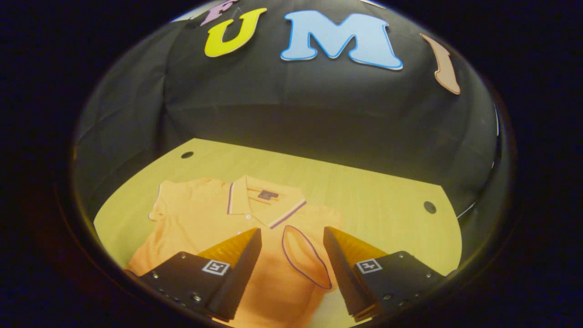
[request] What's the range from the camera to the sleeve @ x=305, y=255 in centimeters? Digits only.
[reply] 19.3
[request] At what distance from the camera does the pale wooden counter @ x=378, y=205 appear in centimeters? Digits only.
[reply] 28.9
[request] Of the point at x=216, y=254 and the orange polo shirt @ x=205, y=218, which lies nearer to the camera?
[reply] point at x=216, y=254
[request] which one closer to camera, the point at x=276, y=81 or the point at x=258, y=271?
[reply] point at x=258, y=271
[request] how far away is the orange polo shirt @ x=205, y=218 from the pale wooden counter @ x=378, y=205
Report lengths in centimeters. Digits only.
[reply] 38.0
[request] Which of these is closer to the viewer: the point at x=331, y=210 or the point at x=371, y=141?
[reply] point at x=331, y=210
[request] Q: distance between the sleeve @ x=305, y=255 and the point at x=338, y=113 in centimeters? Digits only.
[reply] 38.7
